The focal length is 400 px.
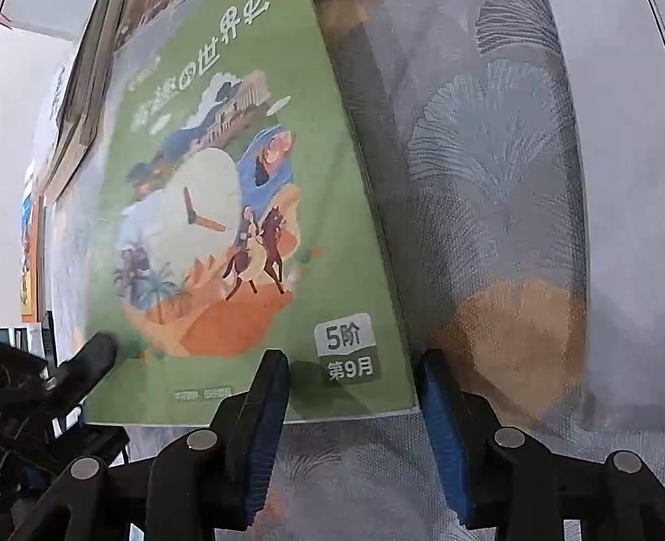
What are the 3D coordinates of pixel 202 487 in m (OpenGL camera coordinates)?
(-0.024, -0.040, -0.064)

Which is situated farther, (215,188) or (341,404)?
(215,188)

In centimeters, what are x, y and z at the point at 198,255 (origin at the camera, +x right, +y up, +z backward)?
(-5.3, 0.6, -15.5)

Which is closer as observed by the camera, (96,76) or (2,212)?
(96,76)

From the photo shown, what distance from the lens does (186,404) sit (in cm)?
14.4

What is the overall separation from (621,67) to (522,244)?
0.057 meters

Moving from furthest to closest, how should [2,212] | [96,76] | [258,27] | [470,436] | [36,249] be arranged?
[2,212]
[36,249]
[96,76]
[258,27]
[470,436]

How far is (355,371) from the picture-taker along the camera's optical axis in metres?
0.111

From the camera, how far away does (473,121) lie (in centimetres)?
10.7

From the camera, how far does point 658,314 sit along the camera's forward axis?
0.072m

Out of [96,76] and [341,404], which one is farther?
[96,76]

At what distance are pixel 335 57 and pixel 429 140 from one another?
51 millimetres

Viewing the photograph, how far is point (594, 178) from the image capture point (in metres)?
0.083

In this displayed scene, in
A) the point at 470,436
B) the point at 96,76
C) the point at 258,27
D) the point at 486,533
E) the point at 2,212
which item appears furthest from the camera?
the point at 2,212

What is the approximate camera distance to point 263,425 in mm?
82

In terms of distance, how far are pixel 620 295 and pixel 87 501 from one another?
12.1 cm

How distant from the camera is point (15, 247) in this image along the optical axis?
115.8cm

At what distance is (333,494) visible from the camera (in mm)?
136

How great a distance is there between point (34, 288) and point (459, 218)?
24.07 inches

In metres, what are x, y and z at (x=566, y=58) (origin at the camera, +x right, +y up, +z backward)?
(0.063, 0.057, -0.085)

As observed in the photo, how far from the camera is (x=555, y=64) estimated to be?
0.090 metres

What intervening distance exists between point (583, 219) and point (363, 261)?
0.062 meters

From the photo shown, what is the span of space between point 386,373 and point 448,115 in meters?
0.077
